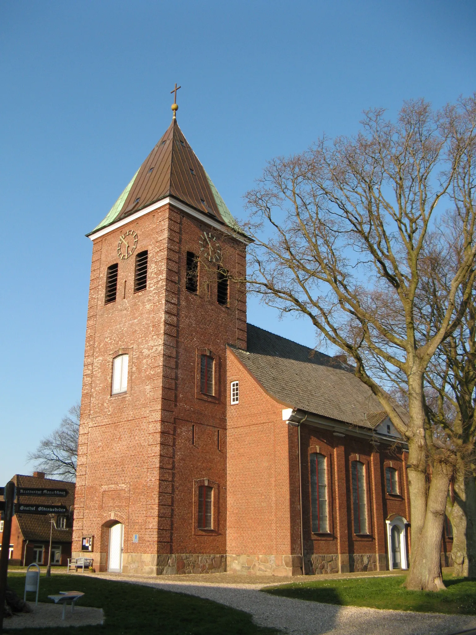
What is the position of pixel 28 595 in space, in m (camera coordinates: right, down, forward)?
(-4.55, 6.02, 13.27)

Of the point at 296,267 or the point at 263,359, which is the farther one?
the point at 263,359

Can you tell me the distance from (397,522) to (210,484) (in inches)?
412

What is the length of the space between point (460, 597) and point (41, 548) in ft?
113

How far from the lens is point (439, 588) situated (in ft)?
50.7

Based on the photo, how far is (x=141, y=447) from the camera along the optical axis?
23016 millimetres

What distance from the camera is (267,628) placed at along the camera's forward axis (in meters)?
11.2

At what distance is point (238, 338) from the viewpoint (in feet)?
91.1

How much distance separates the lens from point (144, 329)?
2464 cm

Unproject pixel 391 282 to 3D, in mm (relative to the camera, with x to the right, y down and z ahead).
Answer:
(4565, -1025, 18188)

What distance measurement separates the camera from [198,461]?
23922 mm

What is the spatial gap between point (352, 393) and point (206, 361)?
9710 mm

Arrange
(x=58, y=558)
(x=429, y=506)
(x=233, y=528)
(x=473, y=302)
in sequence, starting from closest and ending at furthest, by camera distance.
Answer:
(x=429, y=506)
(x=473, y=302)
(x=233, y=528)
(x=58, y=558)

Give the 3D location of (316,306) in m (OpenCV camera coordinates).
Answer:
(2.32, -0.32, 18.03)

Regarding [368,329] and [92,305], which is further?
[92,305]

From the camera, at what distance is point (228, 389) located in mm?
26125

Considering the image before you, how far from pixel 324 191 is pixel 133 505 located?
43.0ft

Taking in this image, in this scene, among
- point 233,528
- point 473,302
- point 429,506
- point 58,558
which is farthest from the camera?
point 58,558

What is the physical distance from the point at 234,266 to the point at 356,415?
9.06m

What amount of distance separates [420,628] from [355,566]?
14.8 m

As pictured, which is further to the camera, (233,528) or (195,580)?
(233,528)

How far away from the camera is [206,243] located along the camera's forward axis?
89.0 feet

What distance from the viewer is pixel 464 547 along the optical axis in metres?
22.2
